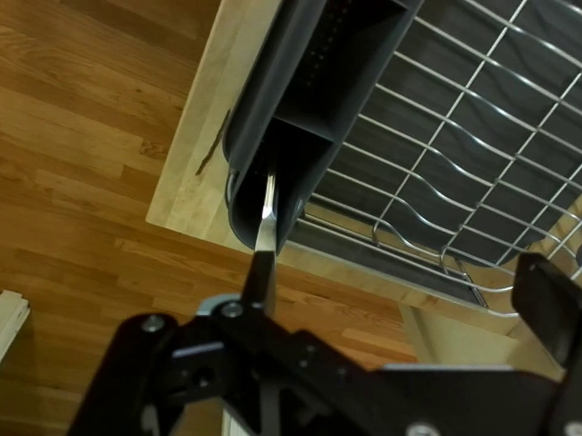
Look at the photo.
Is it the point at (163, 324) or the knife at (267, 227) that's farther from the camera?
The knife at (267, 227).
